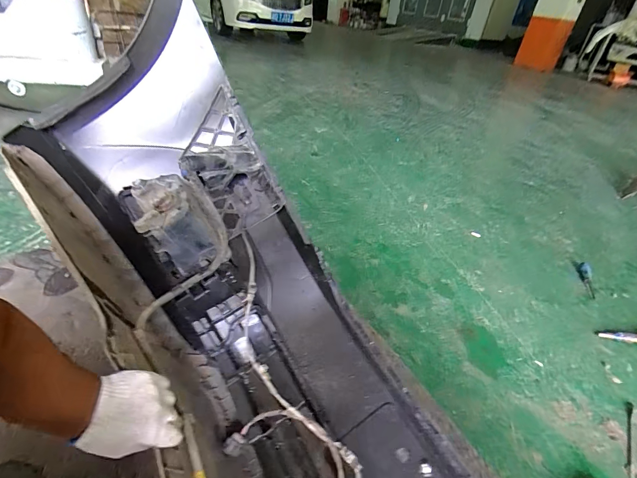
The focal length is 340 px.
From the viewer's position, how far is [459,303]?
112.6 cm

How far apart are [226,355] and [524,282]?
1.108 meters

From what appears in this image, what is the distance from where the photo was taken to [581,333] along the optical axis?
1.072 m

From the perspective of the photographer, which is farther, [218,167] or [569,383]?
[569,383]

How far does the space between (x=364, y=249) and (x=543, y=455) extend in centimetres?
79.0

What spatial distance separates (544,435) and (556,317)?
1.551 feet

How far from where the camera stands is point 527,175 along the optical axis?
85.44 inches

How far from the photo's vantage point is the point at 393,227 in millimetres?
1490

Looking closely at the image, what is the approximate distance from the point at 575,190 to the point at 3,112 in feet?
11.192

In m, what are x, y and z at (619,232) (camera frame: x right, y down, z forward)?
(1.461, -0.029, 1.652)

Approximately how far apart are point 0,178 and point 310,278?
4.863 ft

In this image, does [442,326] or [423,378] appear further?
[442,326]

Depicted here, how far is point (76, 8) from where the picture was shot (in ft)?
4.607

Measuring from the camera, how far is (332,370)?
2.330 feet

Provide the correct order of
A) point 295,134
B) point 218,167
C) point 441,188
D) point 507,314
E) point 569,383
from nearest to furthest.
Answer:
point 218,167
point 569,383
point 507,314
point 441,188
point 295,134

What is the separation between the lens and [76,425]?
0.391 metres

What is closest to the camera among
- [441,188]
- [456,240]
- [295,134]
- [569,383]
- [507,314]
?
[569,383]

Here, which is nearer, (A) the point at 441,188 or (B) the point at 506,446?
(B) the point at 506,446

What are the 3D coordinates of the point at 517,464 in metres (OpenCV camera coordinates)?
(0.430, 0.487, 0.731)

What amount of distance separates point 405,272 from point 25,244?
1302 mm

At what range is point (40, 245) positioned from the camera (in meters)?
1.107

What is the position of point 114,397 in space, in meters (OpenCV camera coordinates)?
(-0.260, 0.201, 0.427)

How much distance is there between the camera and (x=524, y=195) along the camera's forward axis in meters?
1.881
